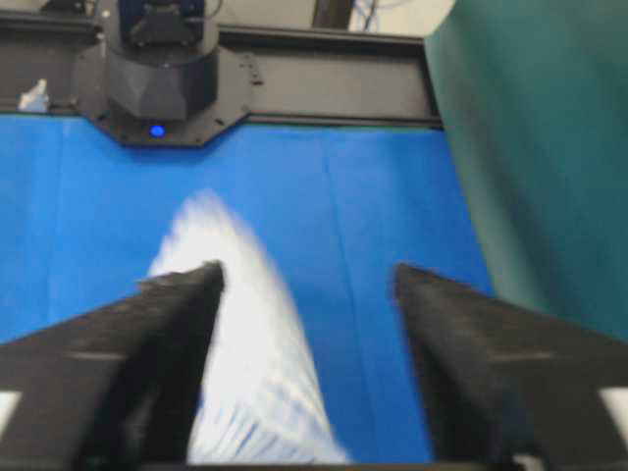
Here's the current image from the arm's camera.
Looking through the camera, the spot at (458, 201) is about 671 mm away.
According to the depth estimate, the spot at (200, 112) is 647 mm from the camera.
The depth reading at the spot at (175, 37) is 598 mm.
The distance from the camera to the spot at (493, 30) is 651 mm.
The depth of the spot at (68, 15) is 695 mm.
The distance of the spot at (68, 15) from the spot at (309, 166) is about 316 mm.
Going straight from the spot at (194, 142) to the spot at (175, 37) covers 99 mm.
